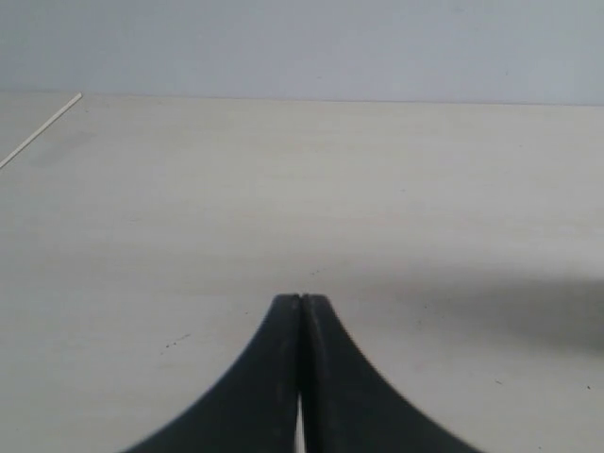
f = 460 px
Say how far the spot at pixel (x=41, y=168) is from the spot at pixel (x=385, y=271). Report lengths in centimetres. Going straight from the spot at pixel (x=41, y=168) to the spot at pixel (x=385, y=271) covers 39.3 centimetres.
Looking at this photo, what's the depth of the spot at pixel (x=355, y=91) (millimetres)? The camera is separated from the spot at pixel (x=355, y=91) by 653 millimetres.
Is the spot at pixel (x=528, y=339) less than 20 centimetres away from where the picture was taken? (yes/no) no
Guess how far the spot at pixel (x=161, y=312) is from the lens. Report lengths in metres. The camera is separated from the spot at pixel (x=161, y=312) by 0.347 metres.
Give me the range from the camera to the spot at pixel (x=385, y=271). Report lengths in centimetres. The camera is separated from the spot at pixel (x=385, y=271) by 38.0 centimetres.
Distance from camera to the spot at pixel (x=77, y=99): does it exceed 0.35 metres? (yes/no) yes
